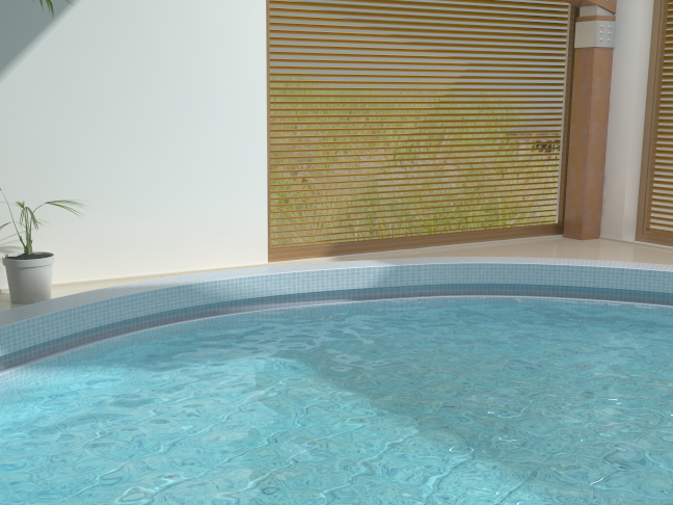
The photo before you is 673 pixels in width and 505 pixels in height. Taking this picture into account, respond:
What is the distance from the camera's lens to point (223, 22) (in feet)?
28.1

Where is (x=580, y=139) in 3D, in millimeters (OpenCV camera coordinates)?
(2821, -1300, 10902)

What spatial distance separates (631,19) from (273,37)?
411cm

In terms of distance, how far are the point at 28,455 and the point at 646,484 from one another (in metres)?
3.20

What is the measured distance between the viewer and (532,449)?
5034 mm

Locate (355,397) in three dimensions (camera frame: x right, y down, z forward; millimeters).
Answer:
(123, 931, 5887)

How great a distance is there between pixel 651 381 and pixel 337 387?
2143mm

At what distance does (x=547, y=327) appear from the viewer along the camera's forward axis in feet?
25.6

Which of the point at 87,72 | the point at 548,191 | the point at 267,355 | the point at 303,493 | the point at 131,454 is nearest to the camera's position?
the point at 303,493

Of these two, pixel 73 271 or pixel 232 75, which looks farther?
pixel 232 75

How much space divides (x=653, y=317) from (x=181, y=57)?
4.80 meters

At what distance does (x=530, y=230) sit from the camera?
11.2 m

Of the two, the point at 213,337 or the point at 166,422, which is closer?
the point at 166,422

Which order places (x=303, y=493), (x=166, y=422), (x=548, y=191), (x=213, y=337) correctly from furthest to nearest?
1. (x=548, y=191)
2. (x=213, y=337)
3. (x=166, y=422)
4. (x=303, y=493)

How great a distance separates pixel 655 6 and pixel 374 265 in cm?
462

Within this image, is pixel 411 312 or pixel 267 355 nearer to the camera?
pixel 267 355

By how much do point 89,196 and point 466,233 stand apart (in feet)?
14.8

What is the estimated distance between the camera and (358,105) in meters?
16.4

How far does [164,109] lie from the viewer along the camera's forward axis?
836 cm

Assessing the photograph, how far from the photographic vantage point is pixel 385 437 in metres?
5.17

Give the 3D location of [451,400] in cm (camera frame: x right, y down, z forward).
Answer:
(73, 94, 585)

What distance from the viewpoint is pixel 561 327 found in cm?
780

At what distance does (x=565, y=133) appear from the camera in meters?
11.3
